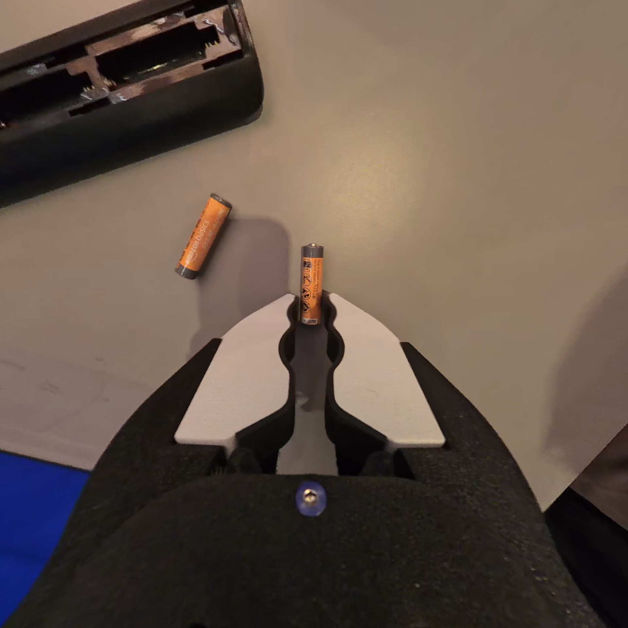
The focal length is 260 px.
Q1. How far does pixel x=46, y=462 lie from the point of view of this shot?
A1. 7.0 in

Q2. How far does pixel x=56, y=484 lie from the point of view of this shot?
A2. 6.5 in

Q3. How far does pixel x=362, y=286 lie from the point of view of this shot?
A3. 5.8 in

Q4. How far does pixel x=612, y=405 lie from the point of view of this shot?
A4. 6.9 in

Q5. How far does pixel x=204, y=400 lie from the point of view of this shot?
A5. 2.9 in

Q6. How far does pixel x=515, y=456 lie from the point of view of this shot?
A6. 7.4 in

